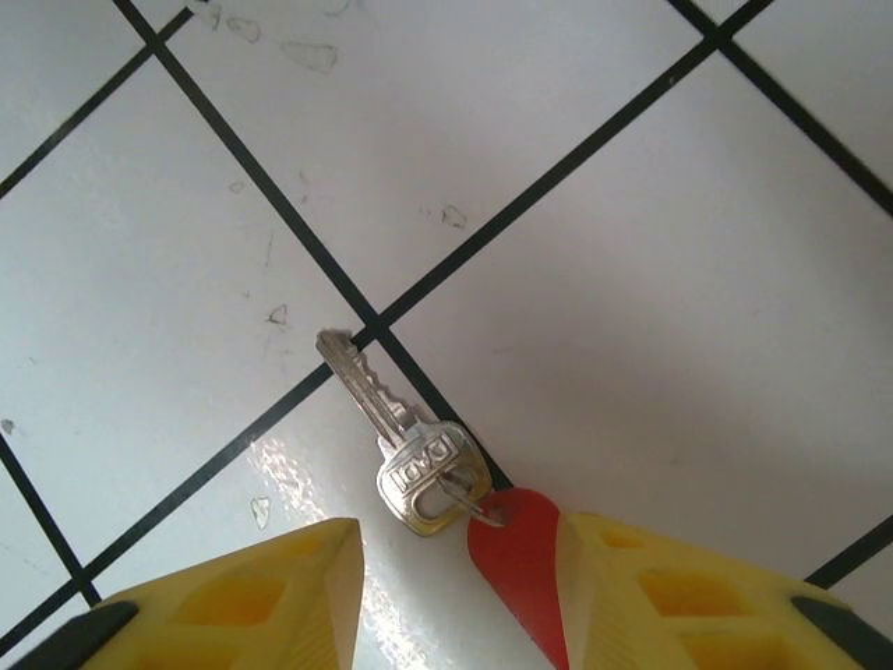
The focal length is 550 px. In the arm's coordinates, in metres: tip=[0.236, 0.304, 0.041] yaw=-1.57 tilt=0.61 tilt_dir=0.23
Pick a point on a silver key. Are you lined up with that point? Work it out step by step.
Silver key: pixel (405, 454)
Going straight down, the gripper lands at: (478, 513)
Offset right in the image ≈ -0.017 m
Offset up in the image ≈ 0.013 m
Image right, in the arm's axes = (cos(yaw), sin(yaw)) = (cos(-1.57), sin(-1.57)) = (0.001, -1.000)
Image up, in the arm's axes = (-sin(yaw), cos(yaw)) = (1.000, 0.001)
Move = offset right · image right + offset up · image up = -0.017 · (0.001, -1.000) + 0.013 · (1.000, 0.001) = (0.013, 0.017) m
Target = tip + move = (0.236, 0.304) + (0.013, 0.017) = (0.249, 0.321) m
Length of the move = √(0.013² + 0.017²) = 0.021 m
Lined up (within 0.02 m)? 0.021 ≥ 0.02, so no
